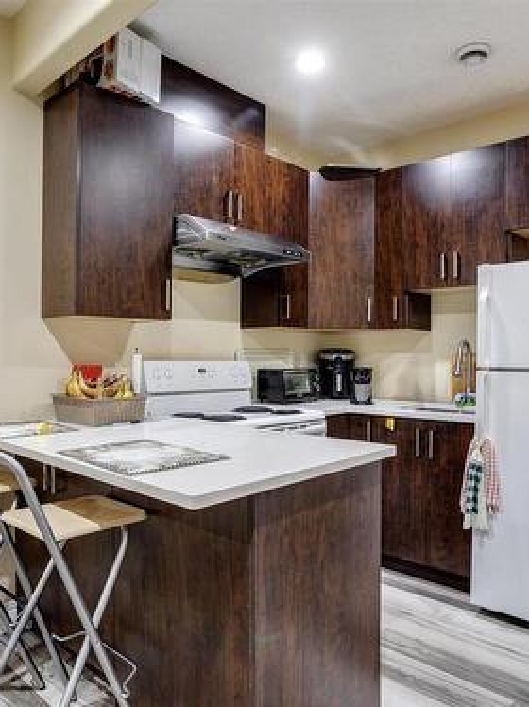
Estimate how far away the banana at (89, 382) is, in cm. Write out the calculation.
Edges: (89, 371), (89, 398)
Actual size ≈ 11.8 cm
Size in pixels = 398 - 371 = 27 px
Focal length ≈ 560 px
Distance = focal length × actual size / size in pixels = 560 × 11.8 / 27 = 244.7 cm
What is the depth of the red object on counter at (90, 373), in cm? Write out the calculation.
Edges: (72, 369), (104, 369)
Actual size ≈ 14.1 cm
Size in pixels = 104 - 72 = 32 px
Distance = focal length × actual size / size in pixels = 560 × 14.1 / 32 = 246.8 cm
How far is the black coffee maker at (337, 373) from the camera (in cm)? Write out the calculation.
Edges: (335, 347), (335, 399)
Actual size ≈ 35.0 cm
Size in pixels = 399 - 347 = 52 px
Distance = focal length × actual size / size in pixels = 560 × 35.0 / 52 = 376.9 cm
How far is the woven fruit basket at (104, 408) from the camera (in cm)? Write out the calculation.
Edges: (52, 409), (144, 411)
Actual size ≈ 39.7 cm
Size in pixels = √((144 - 52)² + (411 - 409)²) = 92 px
Distance = focal length × actual size / size in pixels = 560 × 39.7 / 92 = 241.7 cm
